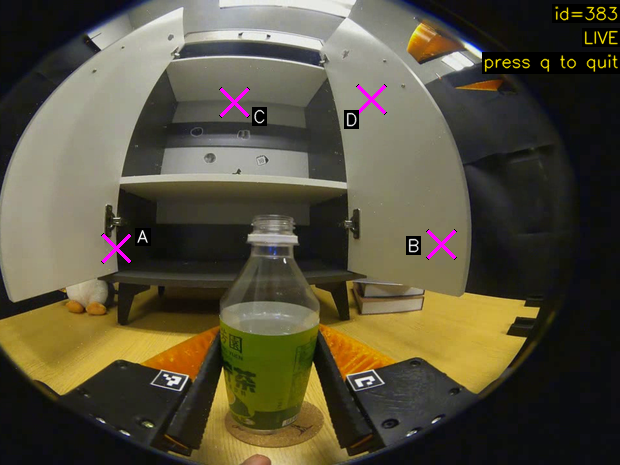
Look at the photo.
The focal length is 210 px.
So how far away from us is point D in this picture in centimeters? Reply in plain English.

Close to 30.1 cm.

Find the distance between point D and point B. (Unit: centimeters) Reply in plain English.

They're about 30.9 cm apart.

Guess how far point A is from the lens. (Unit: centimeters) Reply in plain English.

I'd estimate 22.7 cm.

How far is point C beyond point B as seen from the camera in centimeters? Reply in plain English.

32.3 cm more distance.

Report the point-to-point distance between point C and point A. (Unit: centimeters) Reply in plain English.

Approximately 63.0 cm.

